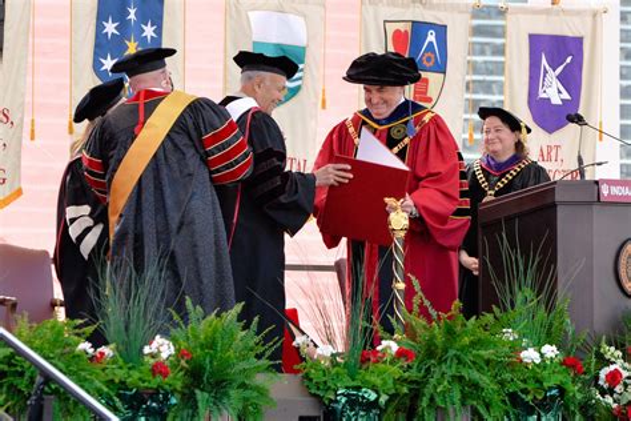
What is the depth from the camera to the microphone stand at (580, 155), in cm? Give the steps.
Opposite edges: (579, 125), (582, 179)
Actual size across the line of sight ≈ 28.9 cm
Size in pixels = √((582 − 579)² + (179 − 125)²) = 54 px
Focal length ≈ 2580 px
Distance = focal length × actual size ÷ size in pixels = 2580 × 28.9 ÷ 54 = 1380.8 cm
